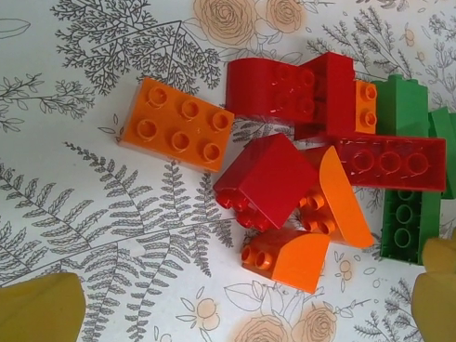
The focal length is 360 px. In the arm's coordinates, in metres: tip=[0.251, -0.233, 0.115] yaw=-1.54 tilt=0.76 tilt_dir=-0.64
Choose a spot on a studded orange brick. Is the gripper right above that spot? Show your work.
Studded orange brick: at (172, 124)
Going straight down, the gripper lands at: (158, 246)
Error right in the picture ≈ 0.000 m
Error up in the picture ≈ 0.058 m
Picture right, in the arm's axes = (cos(yaw), sin(yaw)) = (cos(-1.54), sin(-1.54)) = (0.031, -1.000)
Picture up, in the arm's axes = (-sin(yaw), cos(yaw)) = (1.000, 0.031)
Move = error right × picture right + error up × picture up = 0.000 × (0.031, -1.000) + 0.058 × (1.000, 0.031) = (0.058, 0.002) m
Target = tip + move = (0.251, -0.233) + (0.058, 0.002) = (0.309, -0.231) m
Length of the move = √(0.058² + 0.002²) = 0.058 m
Lined up (within 0.02 m)? 0.058 ≥ 0.02, so no
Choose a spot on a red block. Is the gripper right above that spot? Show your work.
Red block: at (268, 177)
Going straight down, the gripper lands at: (158, 246)
Error right in the picture ≈ 0.046 m
Error up in the picture ≈ 0.033 m
Picture right, in the arm's axes = (cos(yaw), sin(yaw)) = (cos(-1.54), sin(-1.54)) = (0.031, -1.000)
Picture up, in the arm's axes = (-sin(yaw), cos(yaw)) = (1.000, 0.031)
Move = error right × picture right + error up × picture up = 0.046 × (0.031, -1.000) + 0.033 × (1.000, 0.031) = (0.034, -0.045) m
Target = tip + move = (0.251, -0.233) + (0.034, -0.045) = (0.285, -0.278) m
Length of the move = √(0.034² + (-0.045)²) = 0.056 m
Lined up (within 0.02 m)? 0.056 ≥ 0.02, so no
